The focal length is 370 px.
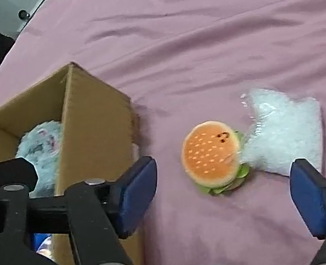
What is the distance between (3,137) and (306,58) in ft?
1.09

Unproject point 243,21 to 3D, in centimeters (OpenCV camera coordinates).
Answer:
(7.8, -10.8, 34.8)

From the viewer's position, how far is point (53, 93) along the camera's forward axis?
35.1 cm

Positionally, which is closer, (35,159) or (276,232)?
(276,232)

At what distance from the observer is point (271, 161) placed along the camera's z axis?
26.6cm

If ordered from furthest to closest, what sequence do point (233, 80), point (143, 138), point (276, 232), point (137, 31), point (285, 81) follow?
point (137, 31)
point (143, 138)
point (233, 80)
point (285, 81)
point (276, 232)

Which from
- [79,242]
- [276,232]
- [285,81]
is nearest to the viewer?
[79,242]

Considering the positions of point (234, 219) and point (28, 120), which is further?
point (28, 120)

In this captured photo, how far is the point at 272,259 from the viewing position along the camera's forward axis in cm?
25.7

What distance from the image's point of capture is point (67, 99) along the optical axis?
0.30 meters

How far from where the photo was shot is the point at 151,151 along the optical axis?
356 mm

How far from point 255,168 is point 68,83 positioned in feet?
0.55

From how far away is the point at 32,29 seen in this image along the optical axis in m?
0.63

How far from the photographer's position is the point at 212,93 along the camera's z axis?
0.34 m

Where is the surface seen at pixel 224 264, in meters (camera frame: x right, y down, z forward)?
(0.044, 0.103, 0.274)

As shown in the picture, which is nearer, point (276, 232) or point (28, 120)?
point (276, 232)

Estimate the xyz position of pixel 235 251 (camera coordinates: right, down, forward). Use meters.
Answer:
(0.053, 0.093, 0.273)

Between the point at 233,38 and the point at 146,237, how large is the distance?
0.21 m

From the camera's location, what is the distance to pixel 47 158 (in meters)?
0.34

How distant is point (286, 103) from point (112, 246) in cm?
21.8

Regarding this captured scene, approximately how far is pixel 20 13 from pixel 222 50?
1400mm

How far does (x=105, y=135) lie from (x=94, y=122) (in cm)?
1.4

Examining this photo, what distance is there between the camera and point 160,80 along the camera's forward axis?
39.0cm
